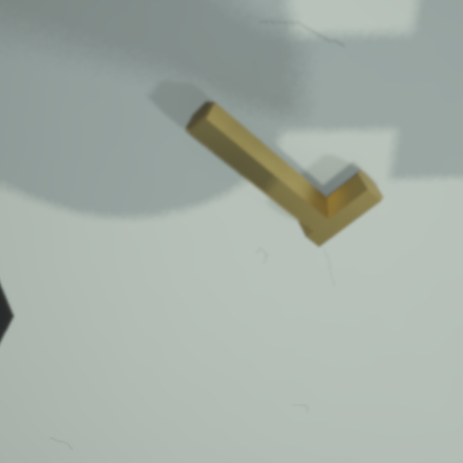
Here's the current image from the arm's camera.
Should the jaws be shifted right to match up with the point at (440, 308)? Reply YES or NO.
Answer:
YES
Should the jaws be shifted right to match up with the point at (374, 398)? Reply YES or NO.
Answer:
YES
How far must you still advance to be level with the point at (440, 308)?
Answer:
0.038 metres
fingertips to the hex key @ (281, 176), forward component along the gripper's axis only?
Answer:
0.029 metres
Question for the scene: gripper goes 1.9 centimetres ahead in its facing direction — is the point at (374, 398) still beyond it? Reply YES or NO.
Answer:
YES
